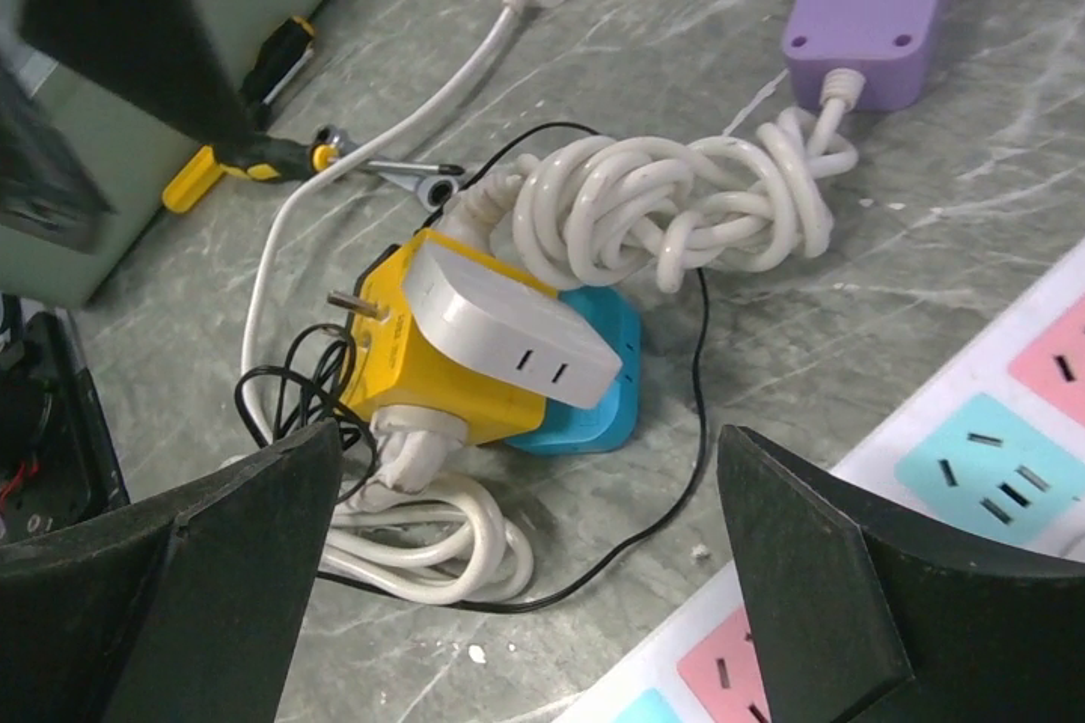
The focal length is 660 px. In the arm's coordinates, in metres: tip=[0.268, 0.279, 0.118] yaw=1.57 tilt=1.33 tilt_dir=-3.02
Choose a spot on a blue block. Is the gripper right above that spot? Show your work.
Blue block: pixel (577, 430)
Where the gripper would land: (669, 521)
Gap right in the picture ~ -0.026 m
Gap up in the picture ~ 0.031 m
Picture right, in the arm's axes = (cos(yaw), sin(yaw)) = (cos(1.57), sin(1.57)) = (0.001, 1.000)
Picture up, in the arm's axes = (-sin(yaw), cos(yaw)) = (-1.000, 0.001)
Move = gap right * picture right + gap up * picture up = -0.026 * (0.001, 1.000) + 0.031 * (-1.000, 0.001) = (-0.031, -0.026) m
Target = tip + move = (0.268, 0.279) + (-0.031, -0.026) = (0.237, 0.253) m
Distance to move = sqrt((-0.031)**2 + (-0.026)**2) = 0.040 m
Lined up (within 0.02 m)? 0.040 >= 0.02, so no
